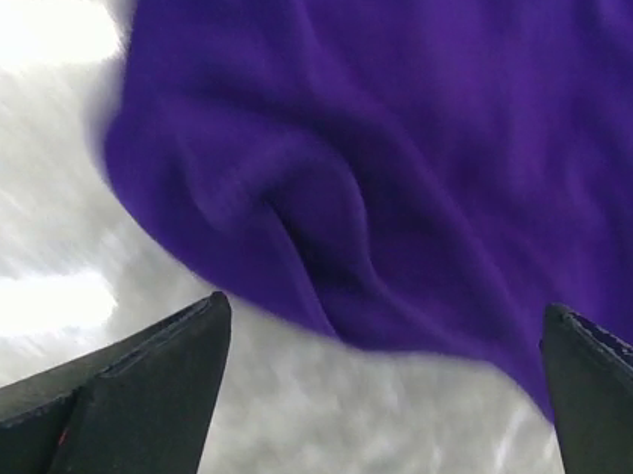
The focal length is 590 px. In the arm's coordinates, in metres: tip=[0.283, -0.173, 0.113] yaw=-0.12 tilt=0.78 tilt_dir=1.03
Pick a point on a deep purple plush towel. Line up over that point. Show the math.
Deep purple plush towel: pixel (420, 115)
Where the gripper would land: (310, 251)
Error right in the image ≈ 0.048 m
Error up in the image ≈ 0.052 m
Image right, in the arm's axes = (cos(yaw), sin(yaw)) = (cos(-0.12), sin(-0.12)) = (0.993, -0.120)
Image up, in the arm's axes = (-sin(yaw), cos(yaw)) = (0.120, 0.993)
Move = error right × image right + error up × image up = 0.048 × (0.993, -0.120) + 0.052 × (0.120, 0.993) = (0.054, 0.046) m
Goal = tip + move = (0.283, -0.173) + (0.054, 0.046) = (0.337, -0.127) m
Length of the move = √(0.054² + 0.046²) = 0.071 m
Lined up before moving (within 0.02 m)? 0.071 ≥ 0.02, so no
